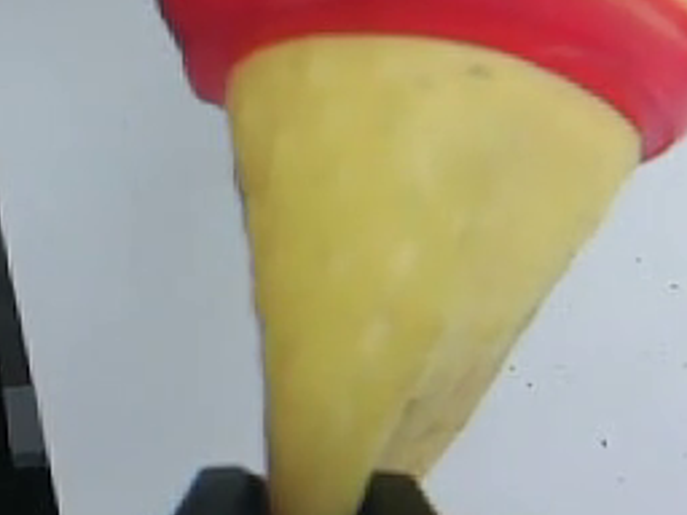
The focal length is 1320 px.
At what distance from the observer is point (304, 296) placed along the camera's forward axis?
110mm

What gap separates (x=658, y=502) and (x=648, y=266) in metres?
0.056

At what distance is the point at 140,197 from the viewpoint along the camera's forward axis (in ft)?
1.242

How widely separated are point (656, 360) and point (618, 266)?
0.025 metres

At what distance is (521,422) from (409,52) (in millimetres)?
226

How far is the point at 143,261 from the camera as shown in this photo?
373 mm

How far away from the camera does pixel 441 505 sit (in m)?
0.325

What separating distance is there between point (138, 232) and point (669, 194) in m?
0.147

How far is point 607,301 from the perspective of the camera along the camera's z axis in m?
0.323

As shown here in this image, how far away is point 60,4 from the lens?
1.331ft

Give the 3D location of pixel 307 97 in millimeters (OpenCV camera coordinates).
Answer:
(-3, -13, 110)

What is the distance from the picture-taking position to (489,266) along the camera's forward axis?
0.111 m

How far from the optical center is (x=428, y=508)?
0.109 metres

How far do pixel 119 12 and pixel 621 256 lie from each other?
6.68 inches

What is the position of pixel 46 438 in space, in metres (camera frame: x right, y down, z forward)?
(-0.084, 0.051, 0.371)

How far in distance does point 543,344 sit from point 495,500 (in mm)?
40

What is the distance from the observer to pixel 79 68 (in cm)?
39.8

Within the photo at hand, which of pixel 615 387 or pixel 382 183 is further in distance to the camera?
pixel 615 387

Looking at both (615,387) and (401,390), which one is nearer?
(401,390)

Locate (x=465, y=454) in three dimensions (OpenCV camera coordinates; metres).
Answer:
(0.030, 0.049, 0.327)
